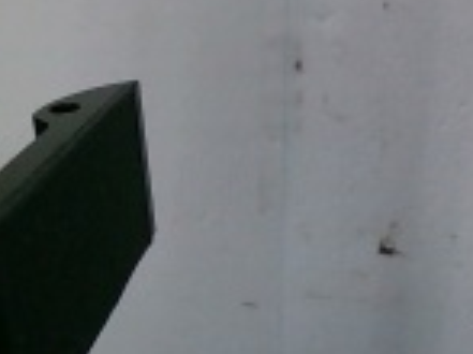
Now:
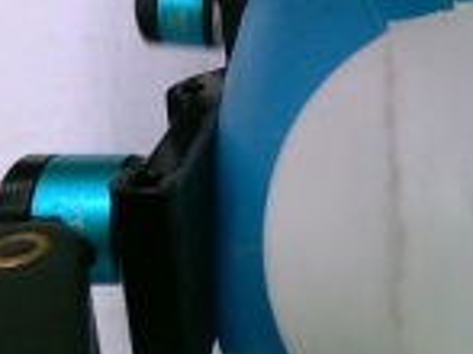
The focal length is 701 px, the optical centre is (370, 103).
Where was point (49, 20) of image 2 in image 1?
out of view
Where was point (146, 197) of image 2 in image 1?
on the gripper
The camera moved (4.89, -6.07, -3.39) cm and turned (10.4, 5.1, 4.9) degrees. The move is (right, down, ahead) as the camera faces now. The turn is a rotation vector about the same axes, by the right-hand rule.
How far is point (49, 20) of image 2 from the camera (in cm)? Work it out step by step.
Match in image 1: out of view, so can't triangulate
Depth by eye ≈ 30.7 cm
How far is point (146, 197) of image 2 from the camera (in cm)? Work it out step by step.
Match in image 1: it moves with the camera, so can't triangulate
Depth by eye ≈ 7.8 cm
